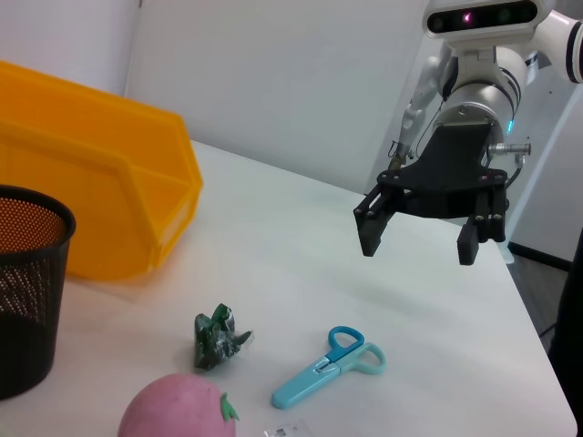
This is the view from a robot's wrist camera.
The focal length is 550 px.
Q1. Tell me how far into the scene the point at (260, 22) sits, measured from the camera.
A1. Depth: 2.5 feet.

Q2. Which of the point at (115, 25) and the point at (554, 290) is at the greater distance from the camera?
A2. The more distant is the point at (554, 290).

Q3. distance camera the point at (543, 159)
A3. It's roughly 6.4 feet from the lens.

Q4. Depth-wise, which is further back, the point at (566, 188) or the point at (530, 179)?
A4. The point at (566, 188) is more distant.

